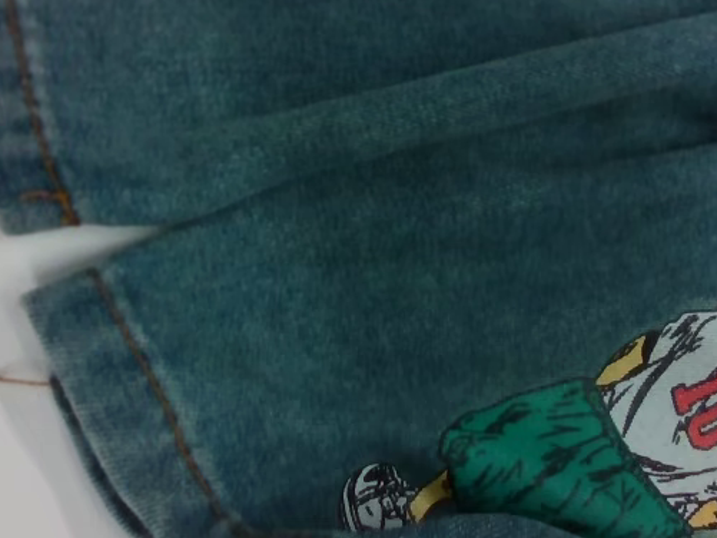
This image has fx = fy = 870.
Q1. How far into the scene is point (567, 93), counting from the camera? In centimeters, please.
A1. 23.1cm.

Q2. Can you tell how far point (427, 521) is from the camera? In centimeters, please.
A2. 20.7cm.

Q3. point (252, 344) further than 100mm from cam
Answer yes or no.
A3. Yes.

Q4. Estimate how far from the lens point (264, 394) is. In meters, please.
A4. 0.200m.

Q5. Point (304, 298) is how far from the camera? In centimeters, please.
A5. 20.8cm.

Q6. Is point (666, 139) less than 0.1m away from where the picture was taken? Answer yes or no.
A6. No.

